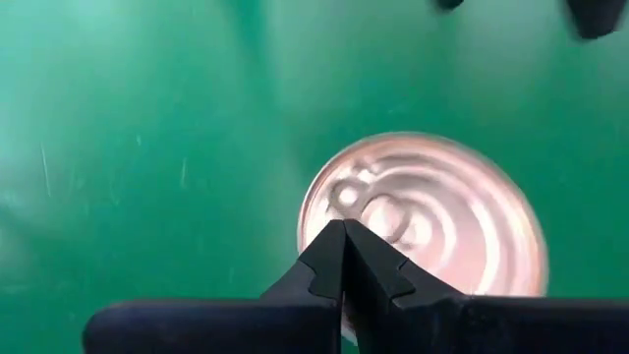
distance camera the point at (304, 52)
I'd estimate 23.0 centimeters.
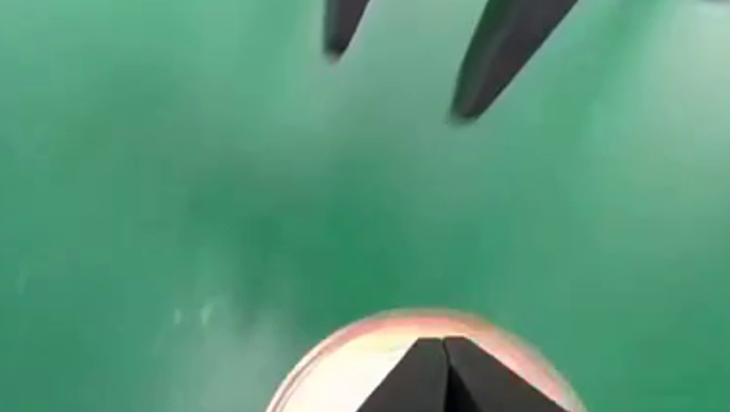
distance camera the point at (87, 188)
I'd estimate 20.2 centimeters.
